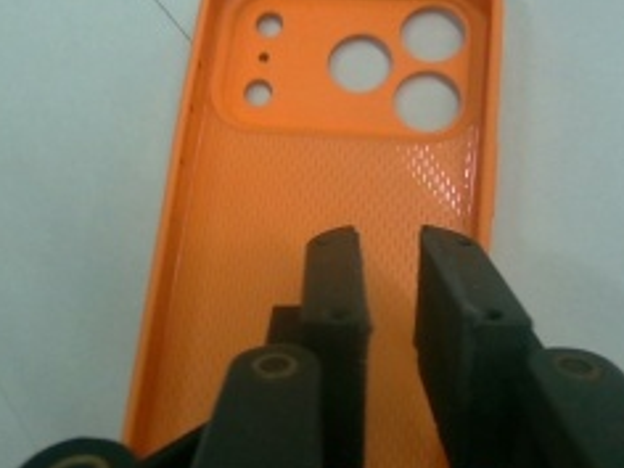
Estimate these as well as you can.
Question: For this image, determine the depth of the spot at (405, 125). (in centimeters) A rough figure will do.
Answer: 15

Question: Quick one: the spot at (152, 136) or the spot at (360, 342), which is farther out from the camera?
Answer: spot at (152, 136)

Question: Depth-wise, which is further back, the spot at (78, 323) or the spot at (329, 297)?
Answer: spot at (78, 323)

Question: What's the depth to the spot at (207, 271) in centimeters? A rough figure will do.
Answer: 14

Question: What is the depth value of the spot at (78, 130) in centimeters? A rough figure will do.
Answer: 16

